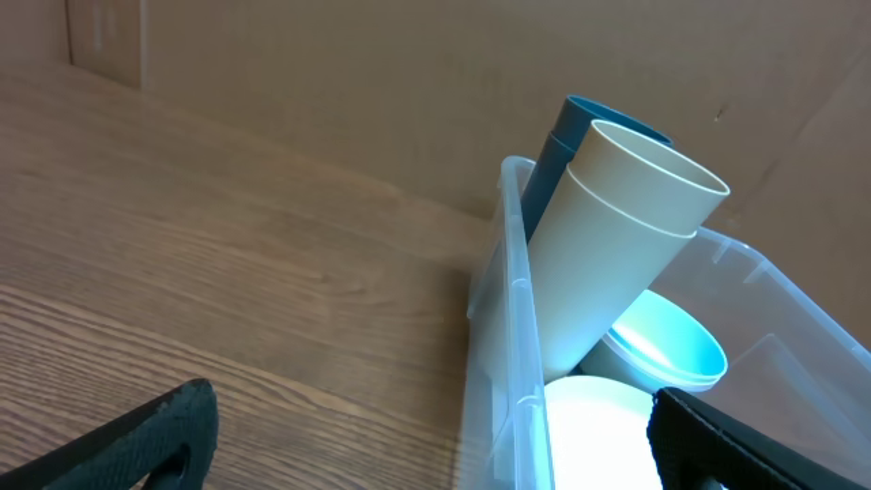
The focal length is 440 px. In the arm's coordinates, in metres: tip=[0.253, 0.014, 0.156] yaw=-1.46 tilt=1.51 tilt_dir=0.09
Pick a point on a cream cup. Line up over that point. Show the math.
Cream cup: pixel (614, 245)
Going straight down, the gripper lands: below the image
Gap right in the image ~ 0.117 m
Gap up in the image ~ 0.162 m
Image right, in the arm's axes = (cos(yaw), sin(yaw)) = (cos(-1.46), sin(-1.46)) = (0.111, -0.994)
Image up, in the arm's axes = (-sin(yaw), cos(yaw)) = (0.994, 0.111)
Move = gap right * image right + gap up * image up = 0.117 * (0.111, -0.994) + 0.162 * (0.994, 0.111) = (0.174, -0.098) m
Target = tip + move = (0.253, 0.014) + (0.174, -0.098) = (0.427, -0.084) m
Length of the move = sqrt(0.174**2 + (-0.098)**2) = 0.200 m
Lined up before the move (within 0.02 m)? 0.200 >= 0.02, so no
